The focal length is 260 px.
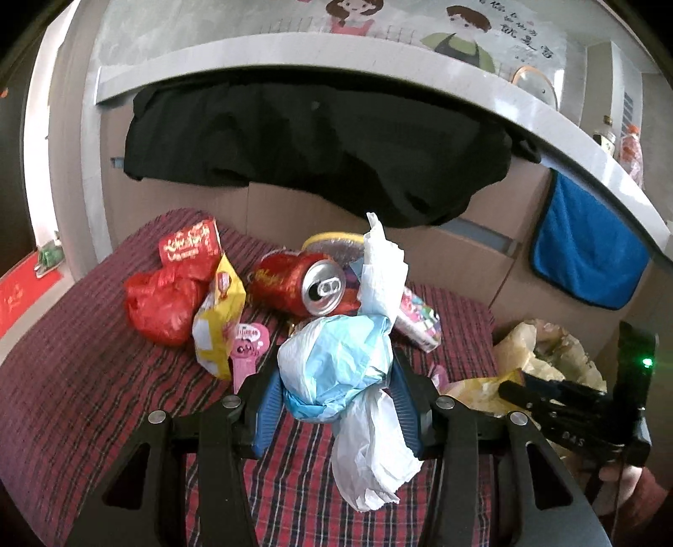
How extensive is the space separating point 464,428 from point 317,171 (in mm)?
309

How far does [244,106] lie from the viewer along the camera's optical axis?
283mm

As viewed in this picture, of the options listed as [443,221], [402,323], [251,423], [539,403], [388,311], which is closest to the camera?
[251,423]

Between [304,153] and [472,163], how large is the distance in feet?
0.675

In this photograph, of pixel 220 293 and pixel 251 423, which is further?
pixel 220 293

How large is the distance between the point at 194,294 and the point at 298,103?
26.0 cm

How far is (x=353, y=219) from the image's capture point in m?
0.363

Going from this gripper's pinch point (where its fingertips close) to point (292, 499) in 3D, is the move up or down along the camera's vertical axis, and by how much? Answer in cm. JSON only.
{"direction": "down", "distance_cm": 11.5}

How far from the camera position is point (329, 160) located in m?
0.285

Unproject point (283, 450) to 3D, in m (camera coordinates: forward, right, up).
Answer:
(0.161, -0.040, -0.124)

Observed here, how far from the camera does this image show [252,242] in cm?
39.5

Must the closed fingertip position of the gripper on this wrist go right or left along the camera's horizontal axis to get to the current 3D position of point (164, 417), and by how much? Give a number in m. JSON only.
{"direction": "left", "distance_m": 0.052}

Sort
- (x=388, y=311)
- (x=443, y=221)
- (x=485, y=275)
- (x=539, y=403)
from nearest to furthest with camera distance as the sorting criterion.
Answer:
(x=388, y=311)
(x=539, y=403)
(x=443, y=221)
(x=485, y=275)

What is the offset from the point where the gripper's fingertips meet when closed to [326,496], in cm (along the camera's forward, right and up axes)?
(0.7, -0.7, -11.6)

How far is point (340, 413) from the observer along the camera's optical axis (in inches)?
3.73

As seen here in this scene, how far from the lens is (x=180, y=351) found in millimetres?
209

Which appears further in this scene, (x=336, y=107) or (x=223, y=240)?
(x=223, y=240)

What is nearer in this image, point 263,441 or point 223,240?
point 263,441

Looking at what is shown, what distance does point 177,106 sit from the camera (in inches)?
11.23

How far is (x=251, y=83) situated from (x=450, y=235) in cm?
36.5

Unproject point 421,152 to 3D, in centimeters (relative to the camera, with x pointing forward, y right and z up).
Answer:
(26.4, 9.9, 15.5)

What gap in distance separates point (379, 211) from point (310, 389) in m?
0.260

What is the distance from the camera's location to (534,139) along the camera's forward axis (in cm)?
22.5

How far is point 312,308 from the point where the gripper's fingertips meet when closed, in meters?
0.105

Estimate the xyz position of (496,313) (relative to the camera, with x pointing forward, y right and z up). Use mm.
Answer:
(385, 276, -51)

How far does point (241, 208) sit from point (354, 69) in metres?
0.275

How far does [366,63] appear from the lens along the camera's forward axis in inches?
8.82
